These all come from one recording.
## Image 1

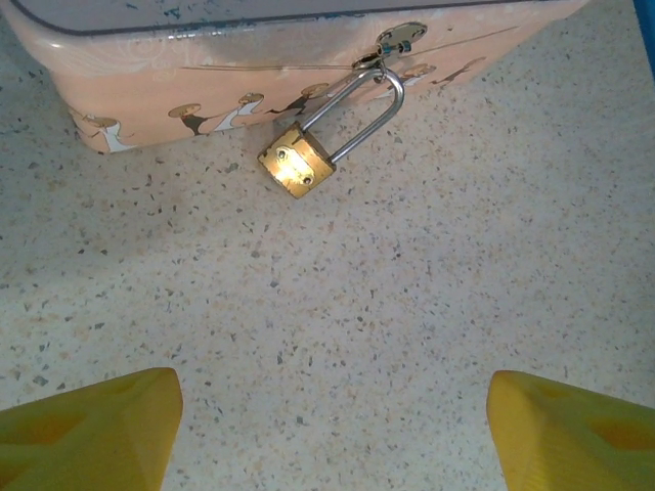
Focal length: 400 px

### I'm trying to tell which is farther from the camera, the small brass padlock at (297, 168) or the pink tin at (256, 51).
the small brass padlock

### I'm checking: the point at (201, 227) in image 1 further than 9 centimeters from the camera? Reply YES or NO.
YES

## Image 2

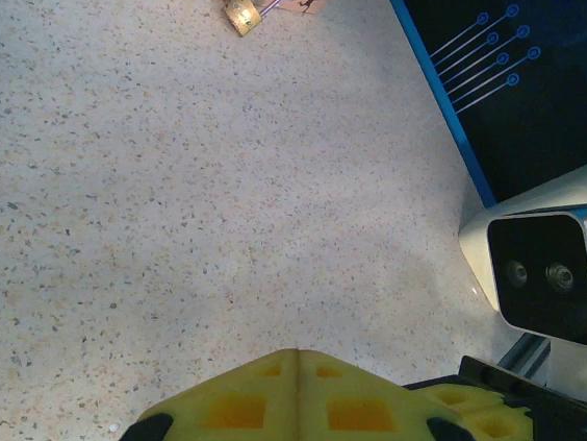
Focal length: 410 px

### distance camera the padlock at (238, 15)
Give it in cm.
roughly 36.7 centimeters

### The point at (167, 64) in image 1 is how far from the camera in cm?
roughly 12.1 centimeters

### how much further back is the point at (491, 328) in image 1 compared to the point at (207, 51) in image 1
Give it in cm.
roughly 12.8 centimeters

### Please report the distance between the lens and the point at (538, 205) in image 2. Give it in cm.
roughly 44.6 centimeters

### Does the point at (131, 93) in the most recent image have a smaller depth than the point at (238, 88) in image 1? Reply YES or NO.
NO

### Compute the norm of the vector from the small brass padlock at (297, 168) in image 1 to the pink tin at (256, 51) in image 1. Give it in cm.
roughly 6.7 centimeters

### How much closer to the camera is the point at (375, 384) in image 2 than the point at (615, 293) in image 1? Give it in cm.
22.8 centimeters

